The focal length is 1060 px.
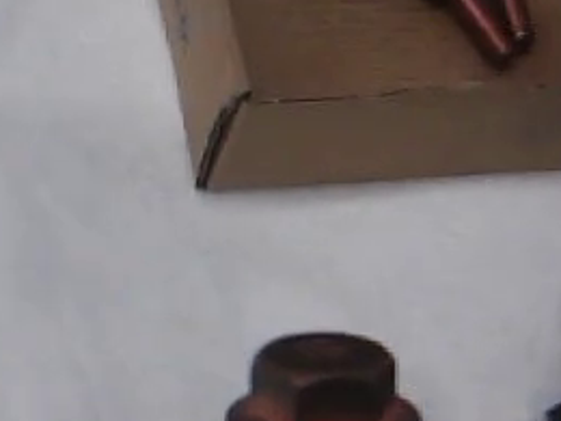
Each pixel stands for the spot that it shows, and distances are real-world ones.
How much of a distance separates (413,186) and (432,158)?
1.5cm

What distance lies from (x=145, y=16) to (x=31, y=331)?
4.36 inches

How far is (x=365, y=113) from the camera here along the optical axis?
290 mm

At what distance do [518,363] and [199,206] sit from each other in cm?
10.6

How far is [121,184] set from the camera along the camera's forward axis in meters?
0.31

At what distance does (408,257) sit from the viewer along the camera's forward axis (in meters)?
0.32

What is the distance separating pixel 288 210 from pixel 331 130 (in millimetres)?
35

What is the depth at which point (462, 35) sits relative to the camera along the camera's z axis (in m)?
0.37

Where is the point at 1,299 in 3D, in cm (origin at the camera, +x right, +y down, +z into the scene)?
(-7.4, 2.4, 28.5)

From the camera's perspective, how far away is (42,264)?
0.29 m

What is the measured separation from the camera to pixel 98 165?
310 mm

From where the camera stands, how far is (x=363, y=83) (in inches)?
13.70

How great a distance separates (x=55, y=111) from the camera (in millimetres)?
315

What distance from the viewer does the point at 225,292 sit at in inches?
11.89

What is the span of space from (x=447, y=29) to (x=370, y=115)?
0.297 ft

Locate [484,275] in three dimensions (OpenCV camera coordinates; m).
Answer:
(0.063, 0.020, 0.326)

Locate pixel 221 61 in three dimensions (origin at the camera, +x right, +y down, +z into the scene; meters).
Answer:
(-0.016, -0.039, 0.285)

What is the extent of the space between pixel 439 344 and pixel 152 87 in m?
0.12
